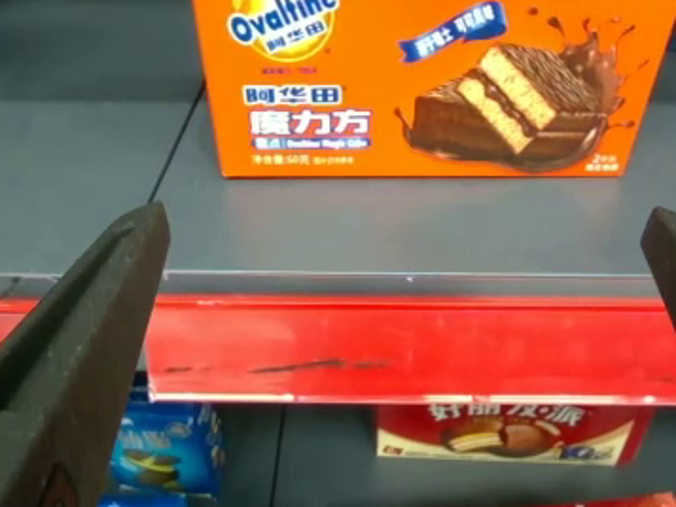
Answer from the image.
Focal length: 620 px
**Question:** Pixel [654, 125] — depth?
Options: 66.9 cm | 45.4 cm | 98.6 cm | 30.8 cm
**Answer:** 30.8 cm

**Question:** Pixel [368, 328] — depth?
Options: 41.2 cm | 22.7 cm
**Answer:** 22.7 cm

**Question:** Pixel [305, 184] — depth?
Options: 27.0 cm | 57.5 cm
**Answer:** 27.0 cm

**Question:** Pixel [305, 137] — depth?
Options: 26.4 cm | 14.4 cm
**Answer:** 26.4 cm

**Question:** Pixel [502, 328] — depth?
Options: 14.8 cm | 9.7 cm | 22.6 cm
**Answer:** 22.6 cm

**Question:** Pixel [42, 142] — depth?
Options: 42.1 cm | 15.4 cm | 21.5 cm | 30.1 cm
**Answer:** 30.1 cm

